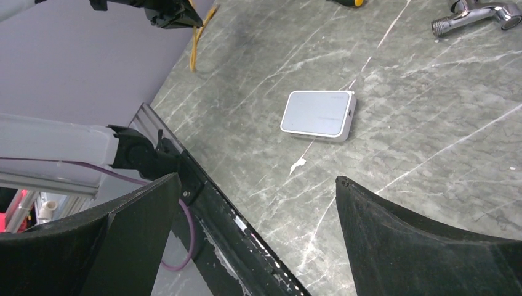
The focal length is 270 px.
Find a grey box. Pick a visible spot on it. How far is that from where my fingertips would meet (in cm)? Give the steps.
Where the fingertips would meet: at (255, 180), depth: about 14.9 cm
Grey box: at (317, 116), depth: about 38.7 cm
Forward = object depth - fingertip depth = 38.7 - 14.9 = 23.8 cm
Right of the fingertips: about 8.1 cm
Down from the fingertips: about -6.2 cm
Straight-line distance = sqrt(forward^2 + right^2 + down^2) = sqrt(23.8^2 + 8.1^2 + (-6.2)^2) = 25.9 cm
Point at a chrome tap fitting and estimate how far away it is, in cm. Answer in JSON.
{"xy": [508, 15], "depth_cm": 29.3}
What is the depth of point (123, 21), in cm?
63.2
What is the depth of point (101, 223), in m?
0.08
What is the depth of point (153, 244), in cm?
11.7
